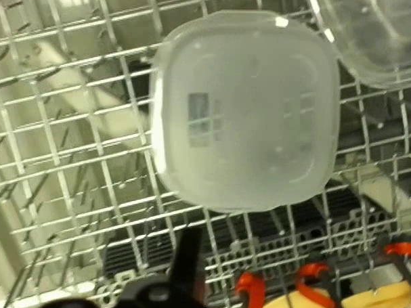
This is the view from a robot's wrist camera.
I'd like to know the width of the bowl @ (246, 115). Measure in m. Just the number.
0.147

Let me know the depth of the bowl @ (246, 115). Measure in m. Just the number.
0.383

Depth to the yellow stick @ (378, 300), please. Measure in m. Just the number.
0.572

